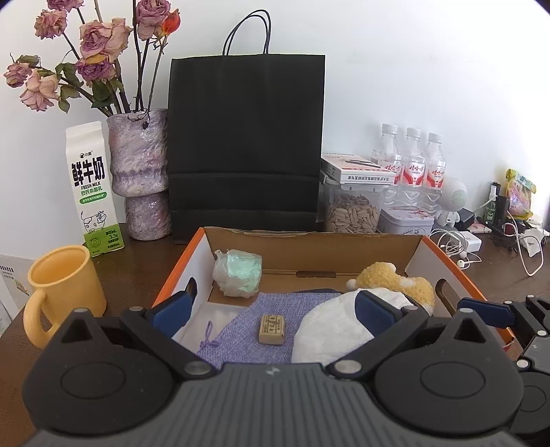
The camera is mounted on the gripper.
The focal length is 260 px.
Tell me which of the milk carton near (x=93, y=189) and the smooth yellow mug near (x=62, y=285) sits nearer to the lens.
the smooth yellow mug
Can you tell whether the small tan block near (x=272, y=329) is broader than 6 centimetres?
no
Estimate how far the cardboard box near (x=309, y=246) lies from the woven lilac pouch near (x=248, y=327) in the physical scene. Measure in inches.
6.5 inches
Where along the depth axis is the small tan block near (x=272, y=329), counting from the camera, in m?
0.217 metres
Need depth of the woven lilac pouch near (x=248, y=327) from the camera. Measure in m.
0.219 metres
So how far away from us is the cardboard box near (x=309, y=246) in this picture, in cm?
35.1 centimetres
